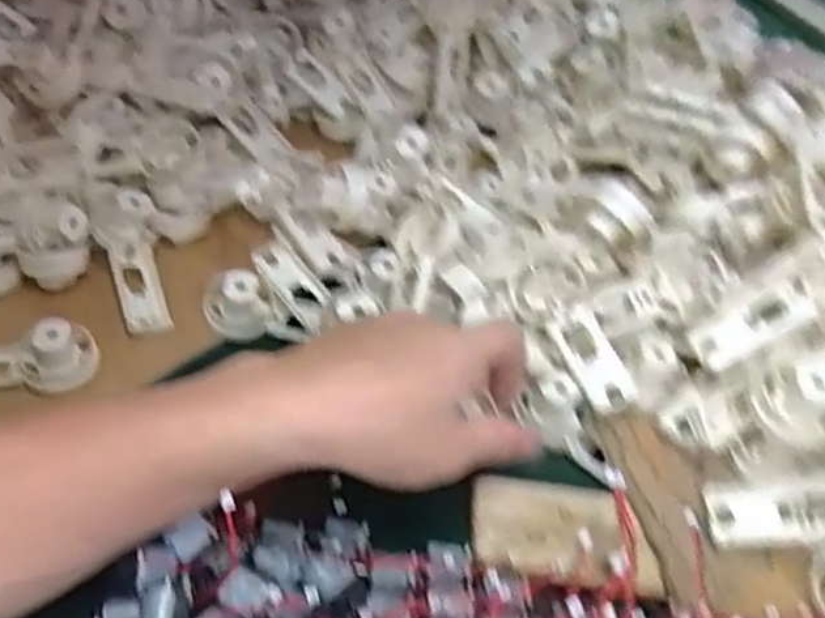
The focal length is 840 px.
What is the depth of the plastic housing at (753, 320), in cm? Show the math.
Edge pixels: (696, 358), (812, 293)
True span ≈ 6.4 cm
Span in pixels = sqrt((812 - 696)^2 + (358 - 293)^2) = 133 px
Depth = focal length * true span / span in pixels = 840 * 6.4 / 133 = 40.4 cm
